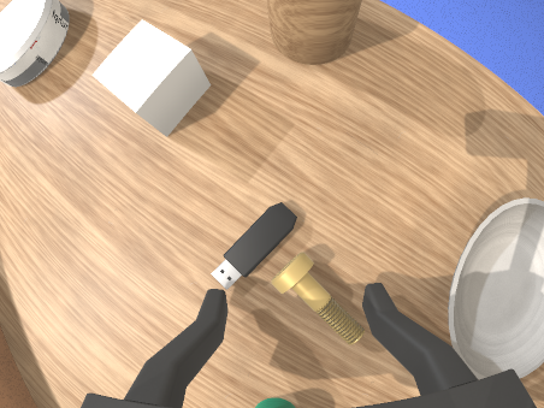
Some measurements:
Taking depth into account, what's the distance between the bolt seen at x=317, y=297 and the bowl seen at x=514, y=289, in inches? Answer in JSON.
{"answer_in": 5.1}
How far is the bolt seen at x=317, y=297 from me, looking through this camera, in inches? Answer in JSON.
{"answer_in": 5.8}
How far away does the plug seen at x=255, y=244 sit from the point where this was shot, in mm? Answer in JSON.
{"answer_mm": 161}
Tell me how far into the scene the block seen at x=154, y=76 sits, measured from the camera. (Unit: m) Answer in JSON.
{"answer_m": 0.138}
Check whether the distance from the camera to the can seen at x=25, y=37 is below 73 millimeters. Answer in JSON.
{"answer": false}
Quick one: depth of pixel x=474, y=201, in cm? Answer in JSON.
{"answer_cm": 16.3}
